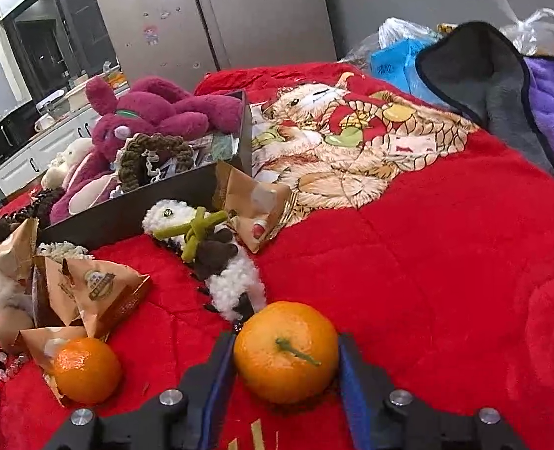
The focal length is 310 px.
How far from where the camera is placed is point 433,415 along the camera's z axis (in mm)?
58

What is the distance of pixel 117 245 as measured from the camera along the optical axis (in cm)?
23.7

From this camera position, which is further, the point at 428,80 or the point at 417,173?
the point at 428,80

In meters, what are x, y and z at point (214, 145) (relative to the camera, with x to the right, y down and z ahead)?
(-0.069, -0.088, 0.323)

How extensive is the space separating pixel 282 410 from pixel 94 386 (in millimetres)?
93

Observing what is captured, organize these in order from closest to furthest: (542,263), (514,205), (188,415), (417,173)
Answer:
(188,415) → (542,263) → (514,205) → (417,173)

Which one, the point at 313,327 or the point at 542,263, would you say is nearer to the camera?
the point at 313,327

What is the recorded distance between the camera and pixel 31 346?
12.2 cm

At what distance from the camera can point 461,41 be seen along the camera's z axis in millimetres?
220

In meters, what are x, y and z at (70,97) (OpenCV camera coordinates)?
(-1.268, -0.827, 1.458)

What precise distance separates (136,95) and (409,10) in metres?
0.820

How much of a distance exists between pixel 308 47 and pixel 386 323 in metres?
1.314

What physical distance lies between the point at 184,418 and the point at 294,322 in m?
0.052

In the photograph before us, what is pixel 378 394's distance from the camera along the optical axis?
7.1 cm

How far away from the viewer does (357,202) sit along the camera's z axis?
0.658 ft

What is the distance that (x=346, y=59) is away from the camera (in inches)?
24.26

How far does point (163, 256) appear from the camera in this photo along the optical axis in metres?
0.208
